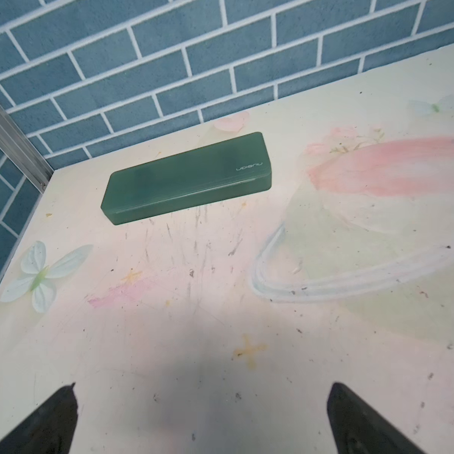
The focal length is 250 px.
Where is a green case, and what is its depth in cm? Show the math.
Location: (223, 171)
Edges: (101, 204), (268, 159)
Size in pixels = √((268 - 101)² + (204 - 159)²) = 173 px
Real size ≈ 19.9 cm
Distance from the camera = focal length · real size / size in pixels = 250 · 19.9 / 173 = 28.8 cm
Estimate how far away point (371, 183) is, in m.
0.240
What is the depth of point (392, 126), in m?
0.275
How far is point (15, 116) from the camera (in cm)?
41.6
